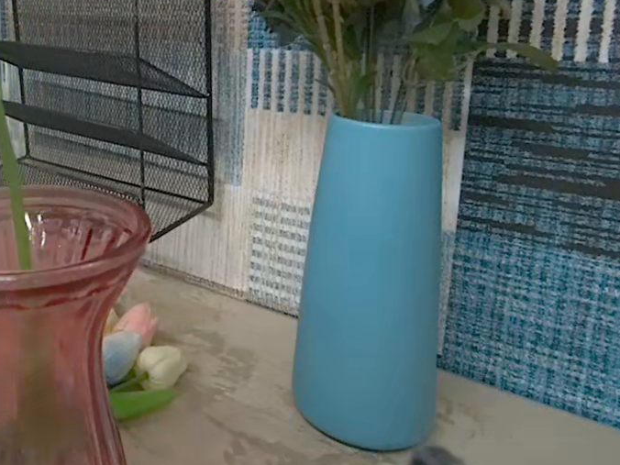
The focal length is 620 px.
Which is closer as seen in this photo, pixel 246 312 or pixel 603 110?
pixel 603 110

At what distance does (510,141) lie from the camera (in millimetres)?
596

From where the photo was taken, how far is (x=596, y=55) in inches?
21.85

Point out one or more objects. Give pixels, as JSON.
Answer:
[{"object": "stem", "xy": [17, 204]}]

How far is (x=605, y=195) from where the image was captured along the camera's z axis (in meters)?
0.582

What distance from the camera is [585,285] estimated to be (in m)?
0.603

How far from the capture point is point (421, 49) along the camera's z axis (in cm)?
45.7

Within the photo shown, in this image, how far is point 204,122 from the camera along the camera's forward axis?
2.253ft

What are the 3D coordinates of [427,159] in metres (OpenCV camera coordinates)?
(0.070, -0.047, 0.447)

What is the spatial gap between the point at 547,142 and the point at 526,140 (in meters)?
0.014

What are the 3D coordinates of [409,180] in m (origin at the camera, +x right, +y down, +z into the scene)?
(0.058, -0.034, 0.443)

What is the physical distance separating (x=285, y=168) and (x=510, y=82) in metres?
0.218

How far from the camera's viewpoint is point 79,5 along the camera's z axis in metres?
0.708

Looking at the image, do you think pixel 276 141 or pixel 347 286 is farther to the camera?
pixel 276 141

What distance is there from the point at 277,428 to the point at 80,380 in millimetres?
307

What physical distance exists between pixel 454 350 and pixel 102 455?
46.9cm

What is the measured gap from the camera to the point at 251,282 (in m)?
0.730

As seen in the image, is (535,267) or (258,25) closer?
(535,267)
